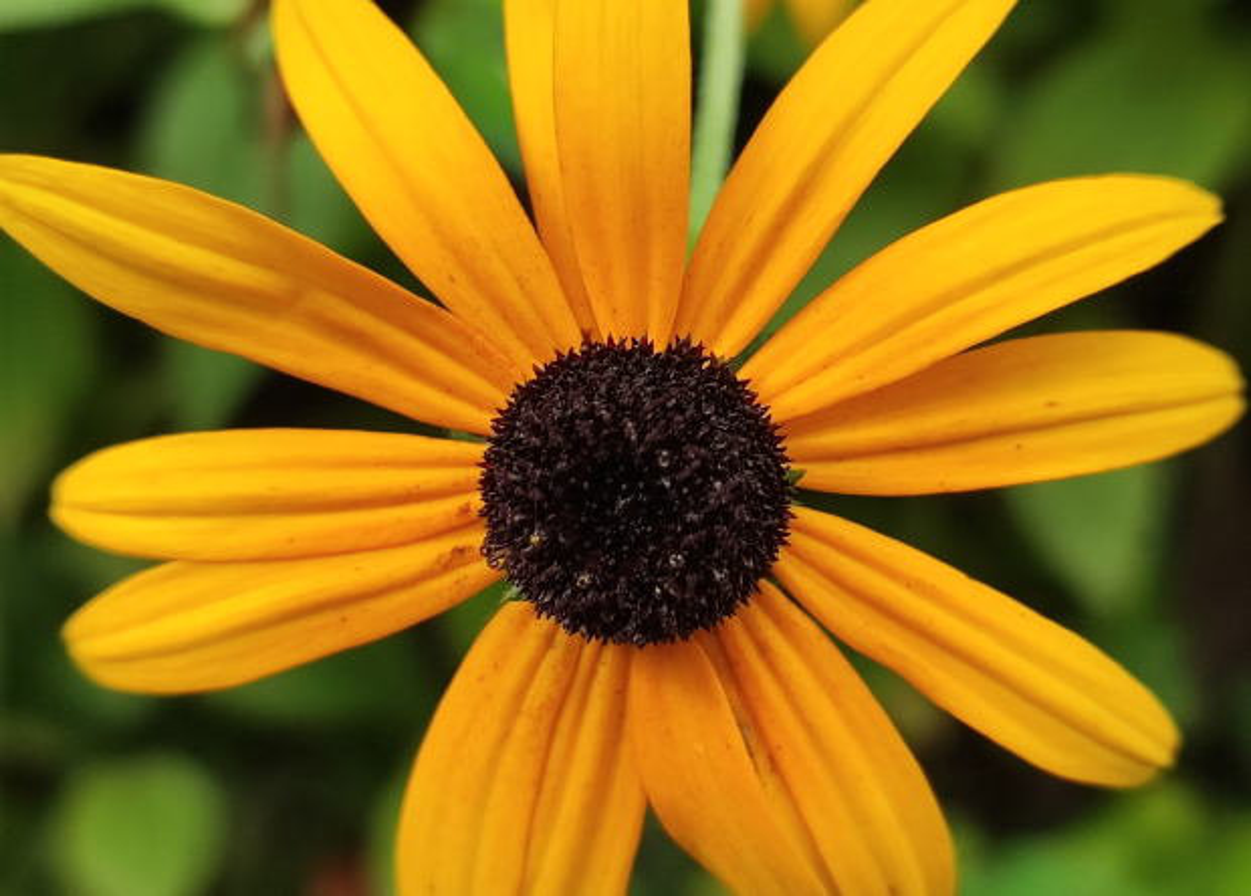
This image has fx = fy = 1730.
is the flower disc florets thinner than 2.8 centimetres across Yep
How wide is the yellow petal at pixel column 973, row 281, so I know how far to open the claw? 0.7 centimetres
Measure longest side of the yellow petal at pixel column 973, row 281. 2.5 centimetres
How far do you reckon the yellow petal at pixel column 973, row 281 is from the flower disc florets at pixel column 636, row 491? 2.1 centimetres
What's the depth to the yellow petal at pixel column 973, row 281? 9.0 centimetres
